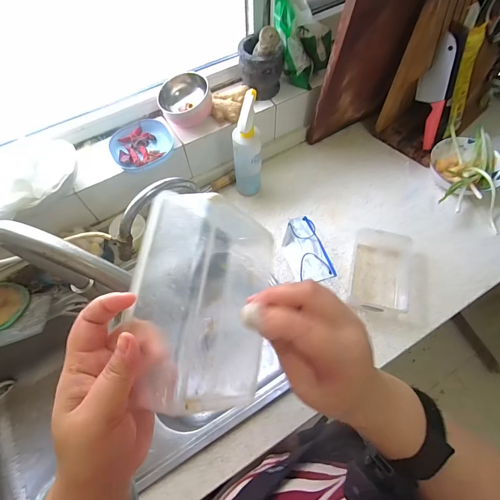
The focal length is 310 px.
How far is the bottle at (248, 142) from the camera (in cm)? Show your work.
Endpoints: (246, 91), (255, 194)
Physical size ≈ 24.4 cm
Apparent size = √((255 - 246)² + (194 - 91)²) = 103 px
Depth = focal length · physical size / apparent size = 310 · 24.4 / 103 = 73.4 cm
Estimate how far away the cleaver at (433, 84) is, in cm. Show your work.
Endpoints: (448, 31), (423, 150)
Physical size ≈ 30.7 cm
Apparent size = √((448 - 423)² + (150 - 31)²) = 122 px
Depth = focal length · physical size / apparent size = 310 · 30.7 / 122 = 78.0 cm
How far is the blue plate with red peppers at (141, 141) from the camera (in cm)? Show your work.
Endpoints: (112, 156), (170, 133)
Physical size ≈ 14.3 cm
Apparent size = √((170 - 112)² + (156 - 133)²) = 62 px
Depth = focal length · physical size / apparent size = 310 · 14.3 / 62 = 71.5 cm
